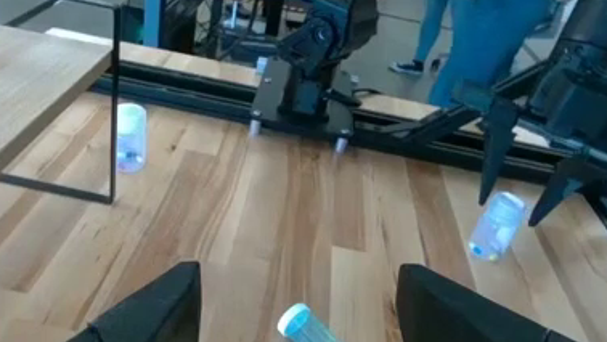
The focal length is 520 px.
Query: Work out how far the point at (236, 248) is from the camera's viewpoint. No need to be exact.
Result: Around 0.44 m.
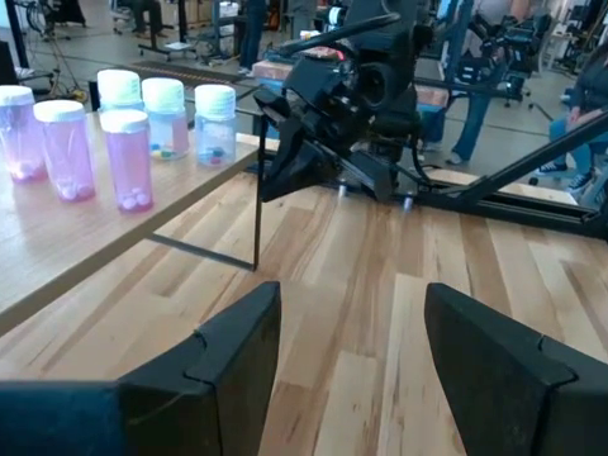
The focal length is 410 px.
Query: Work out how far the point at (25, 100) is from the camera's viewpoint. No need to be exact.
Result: Around 0.30 m.
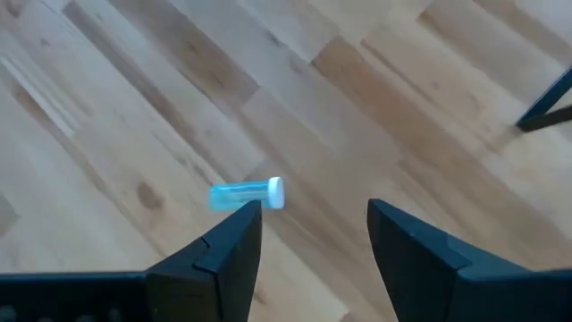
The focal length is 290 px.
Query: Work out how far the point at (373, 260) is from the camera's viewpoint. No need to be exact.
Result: Around 0.24 m.
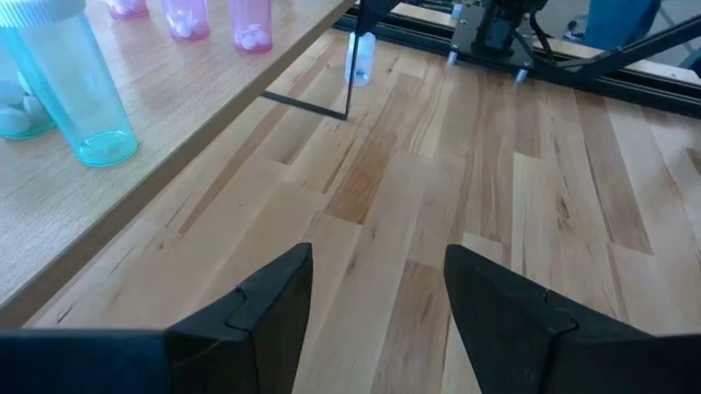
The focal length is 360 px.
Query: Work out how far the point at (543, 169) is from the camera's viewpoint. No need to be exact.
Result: Around 0.39 m.
